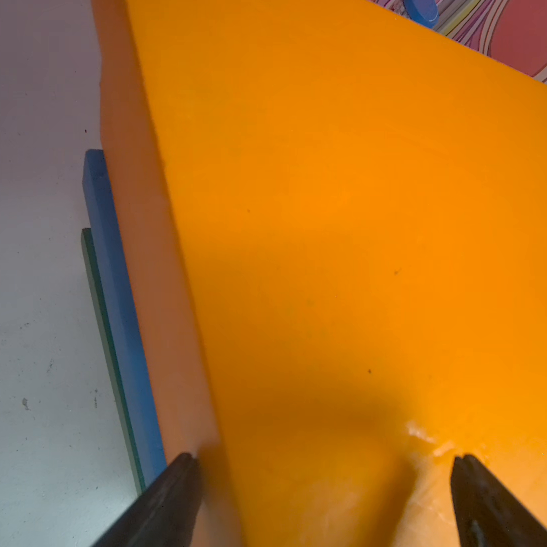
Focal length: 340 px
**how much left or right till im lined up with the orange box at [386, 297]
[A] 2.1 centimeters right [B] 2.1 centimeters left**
[A]

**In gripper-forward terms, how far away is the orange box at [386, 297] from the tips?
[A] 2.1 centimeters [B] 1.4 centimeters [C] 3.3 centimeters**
[C]

